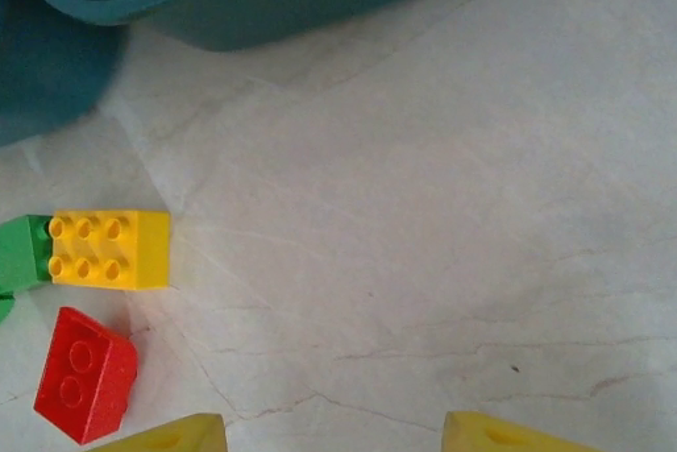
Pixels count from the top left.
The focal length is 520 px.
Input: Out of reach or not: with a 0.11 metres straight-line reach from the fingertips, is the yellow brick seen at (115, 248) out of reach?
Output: Yes.
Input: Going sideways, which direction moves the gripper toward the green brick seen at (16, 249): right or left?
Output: Left.
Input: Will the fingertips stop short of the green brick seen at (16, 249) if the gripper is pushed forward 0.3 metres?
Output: No.
